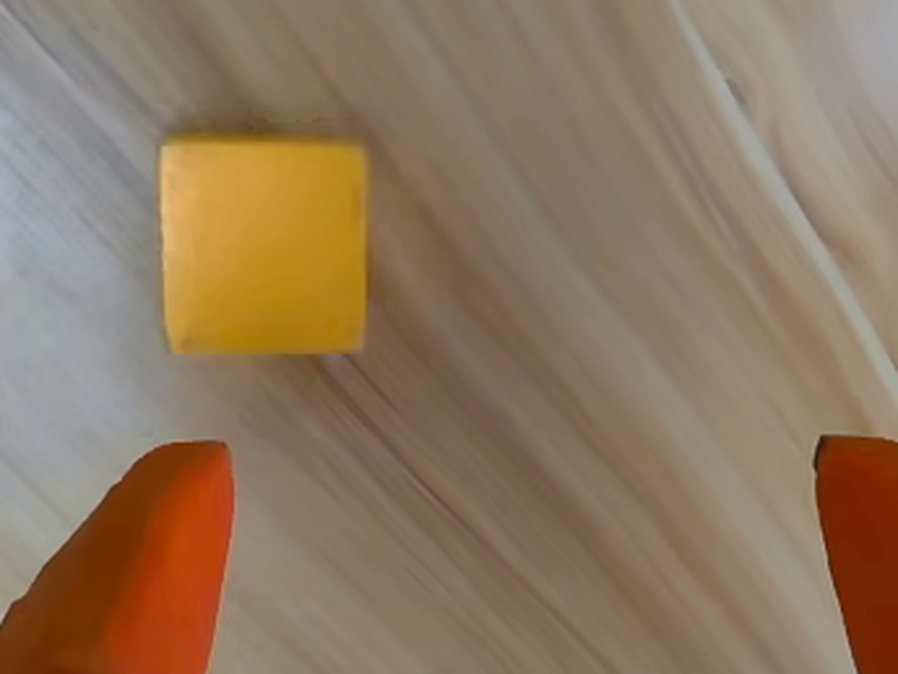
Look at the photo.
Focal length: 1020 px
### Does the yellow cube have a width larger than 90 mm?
no

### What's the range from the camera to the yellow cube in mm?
That's 193 mm.

